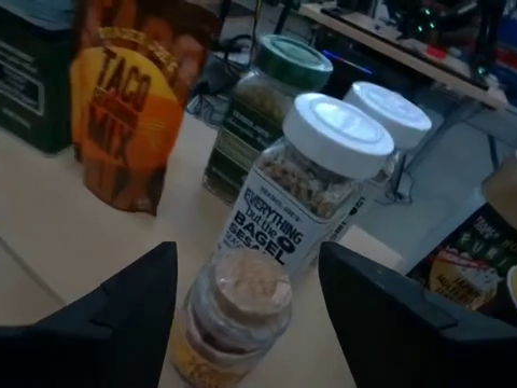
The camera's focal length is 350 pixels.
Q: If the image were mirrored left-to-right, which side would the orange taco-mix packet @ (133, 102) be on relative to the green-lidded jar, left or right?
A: right
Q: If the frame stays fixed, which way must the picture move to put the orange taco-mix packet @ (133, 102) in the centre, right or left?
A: right
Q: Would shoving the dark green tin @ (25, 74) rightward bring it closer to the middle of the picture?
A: yes
